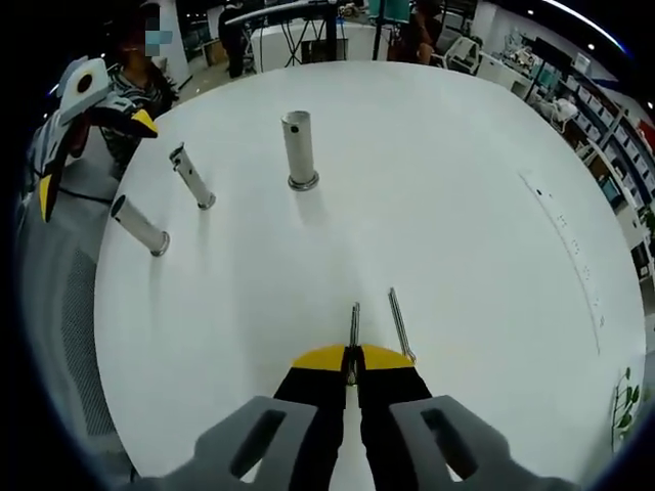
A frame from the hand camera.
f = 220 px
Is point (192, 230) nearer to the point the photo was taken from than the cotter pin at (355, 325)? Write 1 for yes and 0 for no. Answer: 0
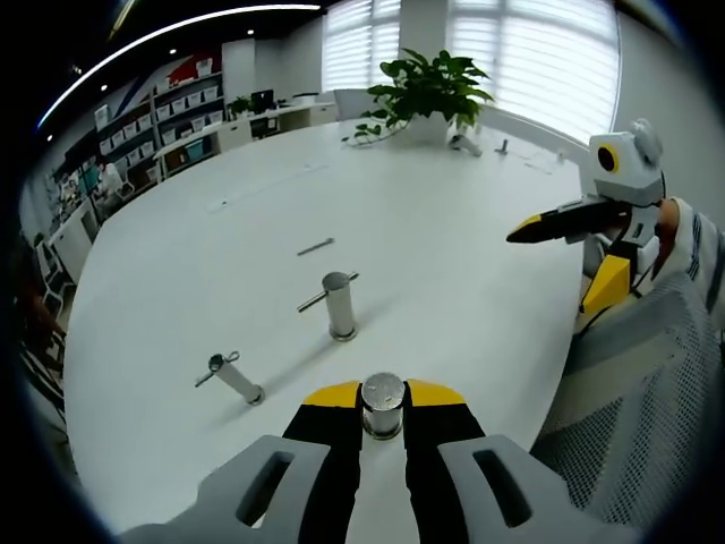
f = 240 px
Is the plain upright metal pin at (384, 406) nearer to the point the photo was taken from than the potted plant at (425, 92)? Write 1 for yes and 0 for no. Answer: 1
